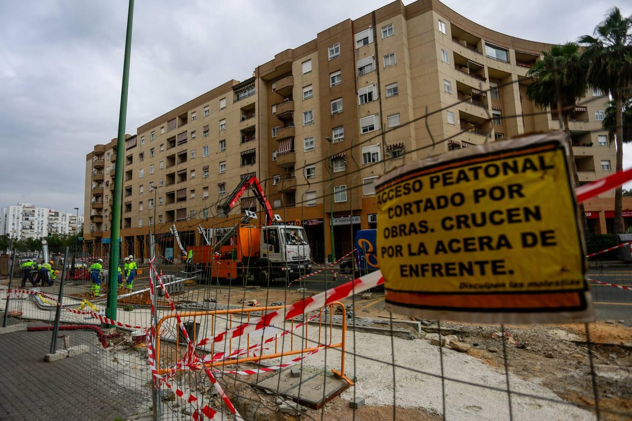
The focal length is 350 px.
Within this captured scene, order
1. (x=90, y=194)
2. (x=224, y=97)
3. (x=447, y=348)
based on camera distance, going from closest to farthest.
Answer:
(x=447, y=348) < (x=224, y=97) < (x=90, y=194)

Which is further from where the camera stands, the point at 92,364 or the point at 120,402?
the point at 92,364

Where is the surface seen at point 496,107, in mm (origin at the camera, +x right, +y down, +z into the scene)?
(15844, -9021, 30438)

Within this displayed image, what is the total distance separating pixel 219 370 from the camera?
416 cm

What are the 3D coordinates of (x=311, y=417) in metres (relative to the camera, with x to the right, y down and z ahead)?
(-0.04, 1.86, 3.11)

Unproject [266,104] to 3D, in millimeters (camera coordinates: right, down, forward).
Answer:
(-4901, -10569, 34406)

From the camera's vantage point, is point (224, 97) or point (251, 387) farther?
point (224, 97)

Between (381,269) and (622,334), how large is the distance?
244 inches

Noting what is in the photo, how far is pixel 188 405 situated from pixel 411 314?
339 cm

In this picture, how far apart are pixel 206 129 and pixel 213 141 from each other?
2299 mm

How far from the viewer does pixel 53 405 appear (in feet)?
13.6

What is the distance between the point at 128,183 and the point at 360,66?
128ft

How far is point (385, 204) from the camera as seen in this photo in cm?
186

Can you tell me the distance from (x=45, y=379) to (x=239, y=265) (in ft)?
32.7

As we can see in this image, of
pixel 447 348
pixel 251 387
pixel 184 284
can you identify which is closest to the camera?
pixel 251 387

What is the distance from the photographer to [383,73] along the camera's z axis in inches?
1014

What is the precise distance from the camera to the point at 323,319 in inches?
295

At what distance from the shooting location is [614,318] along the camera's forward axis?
666cm

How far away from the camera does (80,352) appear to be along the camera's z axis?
6234 mm

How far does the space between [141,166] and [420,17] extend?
4057 cm

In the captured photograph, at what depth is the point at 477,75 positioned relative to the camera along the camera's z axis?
1132 inches

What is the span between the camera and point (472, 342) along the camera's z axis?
18.8 feet

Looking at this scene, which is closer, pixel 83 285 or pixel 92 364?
pixel 92 364
